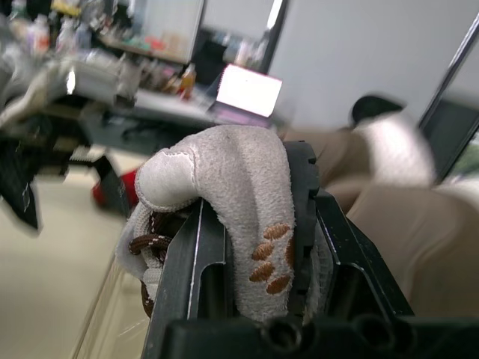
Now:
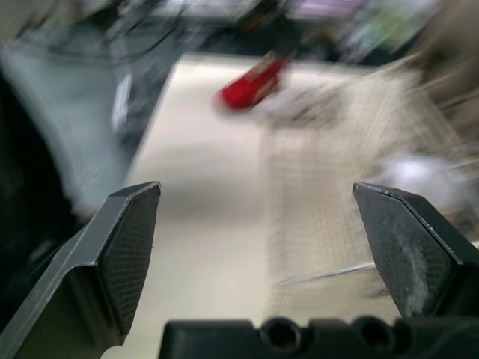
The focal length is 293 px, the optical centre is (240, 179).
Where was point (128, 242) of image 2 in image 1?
on the gripper
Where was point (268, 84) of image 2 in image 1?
hidden
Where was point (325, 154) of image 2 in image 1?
hidden
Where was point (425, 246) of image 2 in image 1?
on the gripper
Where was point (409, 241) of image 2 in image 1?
on the gripper
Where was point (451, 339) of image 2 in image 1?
on the gripper
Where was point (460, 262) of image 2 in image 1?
on the gripper
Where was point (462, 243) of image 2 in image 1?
on the gripper
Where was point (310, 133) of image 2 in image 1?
hidden
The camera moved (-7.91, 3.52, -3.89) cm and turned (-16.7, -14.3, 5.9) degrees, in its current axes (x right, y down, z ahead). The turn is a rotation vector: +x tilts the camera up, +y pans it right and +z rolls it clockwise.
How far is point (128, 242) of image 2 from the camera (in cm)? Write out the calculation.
Match in image 1: it moves with the camera, so can't triangulate
Estimated depth ~ 7.2 cm
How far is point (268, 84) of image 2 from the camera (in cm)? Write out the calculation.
Match in image 1: hidden, so can't triangulate
Estimated depth ~ 57.5 cm
